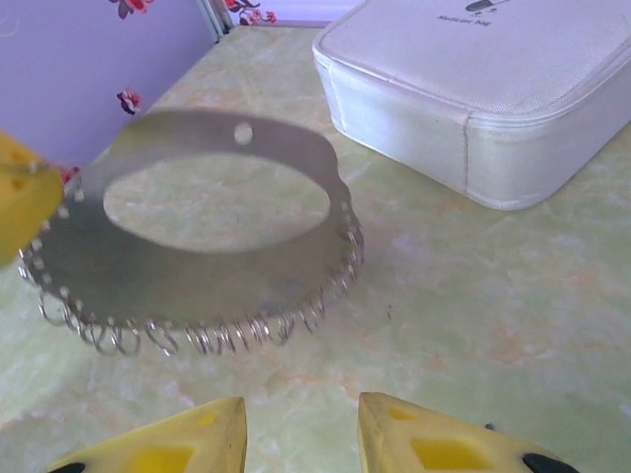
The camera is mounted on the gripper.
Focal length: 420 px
If the gripper were to line up with the white box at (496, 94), would it shift left or right? Answer in a sentence. I'd say right.
In the direction the gripper is pointing, how far off is the white box? Round it. Tell me briefly. 24cm more.
Find how much the white box is above or below the end effector axis, per the wrist camera. Round it. Tell me briefly. About 5cm up.
